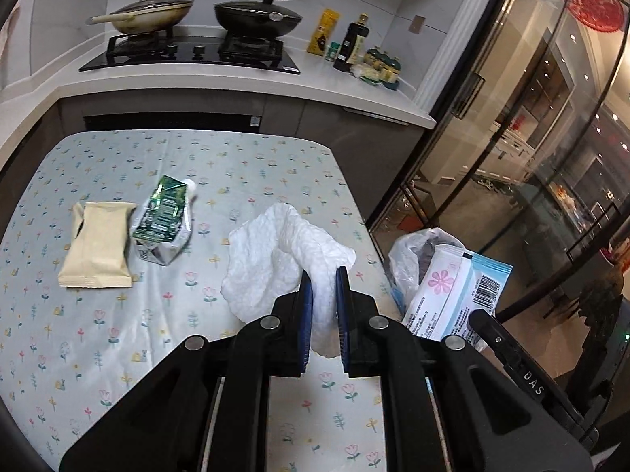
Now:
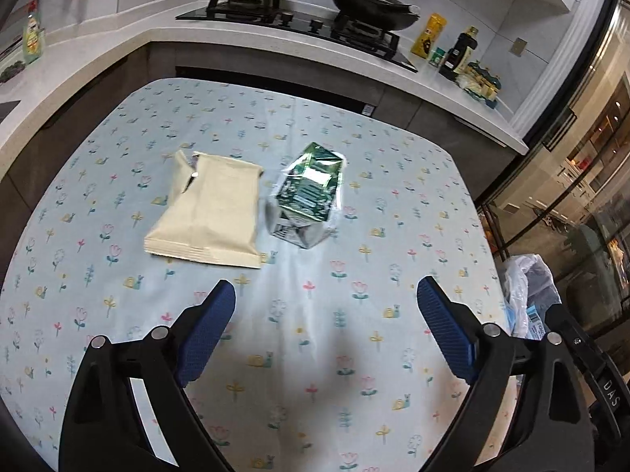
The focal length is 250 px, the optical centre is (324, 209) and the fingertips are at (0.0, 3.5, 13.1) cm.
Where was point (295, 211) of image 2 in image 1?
[145, 238]
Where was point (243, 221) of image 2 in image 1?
[114, 252]
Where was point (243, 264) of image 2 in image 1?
[120, 285]
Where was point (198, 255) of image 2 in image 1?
[91, 283]
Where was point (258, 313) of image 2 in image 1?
[134, 321]
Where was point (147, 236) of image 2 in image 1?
[59, 274]
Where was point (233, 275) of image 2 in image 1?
[116, 294]
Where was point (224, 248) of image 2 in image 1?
[106, 275]
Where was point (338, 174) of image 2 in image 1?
[184, 198]
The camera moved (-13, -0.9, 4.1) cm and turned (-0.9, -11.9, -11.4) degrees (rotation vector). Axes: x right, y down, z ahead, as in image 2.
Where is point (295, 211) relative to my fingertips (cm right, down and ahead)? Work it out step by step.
Match in image 1: (145, 238)
Lens distortion: too large to triangulate
Depth by eye ≈ 22.1 cm
Right of the camera = (x - centre x) · depth / focal length = (295 - 324) · 22.1 / 250 = -2.6 cm
Down from the camera = (y - centre y) · depth / focal length = (211 - 209) · 22.1 / 250 = 0.2 cm
Offset = (right, down, depth) - fingertips = (-2.6, 0.2, 22.1) - (0.0, 3.5, 13.1) = (-2.6, -3.3, 9.0) cm
Would the fingertips close on that exact spot? no
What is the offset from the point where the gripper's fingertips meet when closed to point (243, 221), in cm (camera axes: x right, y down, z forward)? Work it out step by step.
Match in image 1: (114, 252)
Lens distortion: too large to triangulate
Depth by eye ≈ 22.1 cm
Right of the camera ≈ -7.4 cm
Down from the camera ≈ 1.0 cm
Offset = (right, down, depth) - fingertips = (-7.4, 1.0, 22.1) - (0.0, 3.5, 13.1) = (-7.4, -2.5, 9.0) cm
Would the fingertips close on that exact spot? no
